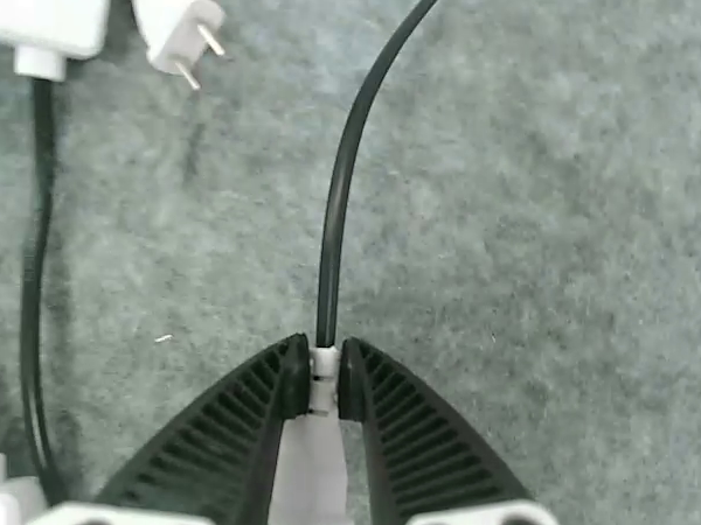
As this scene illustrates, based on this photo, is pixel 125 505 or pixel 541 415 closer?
pixel 125 505

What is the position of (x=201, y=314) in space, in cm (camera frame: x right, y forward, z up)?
(-4.5, 15.9, -1.6)

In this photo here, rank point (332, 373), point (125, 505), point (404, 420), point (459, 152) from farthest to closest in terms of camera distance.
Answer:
point (459, 152) > point (332, 373) > point (404, 420) > point (125, 505)

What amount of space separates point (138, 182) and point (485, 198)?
0.109 metres

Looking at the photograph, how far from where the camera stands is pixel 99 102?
16.2 centimetres

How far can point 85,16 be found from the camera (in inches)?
5.76

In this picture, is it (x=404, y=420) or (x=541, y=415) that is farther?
(x=541, y=415)

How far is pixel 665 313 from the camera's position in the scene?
0.584ft

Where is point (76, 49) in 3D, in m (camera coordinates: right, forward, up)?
(-0.075, 0.148, 0.059)

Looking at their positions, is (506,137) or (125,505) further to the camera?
(506,137)

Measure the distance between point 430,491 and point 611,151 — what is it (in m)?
0.146

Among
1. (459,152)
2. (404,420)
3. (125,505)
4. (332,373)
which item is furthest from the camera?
(459,152)

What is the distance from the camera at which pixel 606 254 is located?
17.8 centimetres

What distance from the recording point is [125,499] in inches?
3.13

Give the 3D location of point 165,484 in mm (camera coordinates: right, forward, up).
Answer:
(-29, 82, -35)

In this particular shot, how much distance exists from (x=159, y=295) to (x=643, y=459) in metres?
0.163

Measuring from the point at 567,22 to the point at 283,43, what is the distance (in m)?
0.100

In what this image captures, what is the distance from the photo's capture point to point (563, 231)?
0.176 meters

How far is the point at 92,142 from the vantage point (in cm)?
16.0

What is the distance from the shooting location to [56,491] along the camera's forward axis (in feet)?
0.479

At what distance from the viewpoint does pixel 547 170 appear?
17.8cm

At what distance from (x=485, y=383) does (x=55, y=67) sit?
0.520 ft
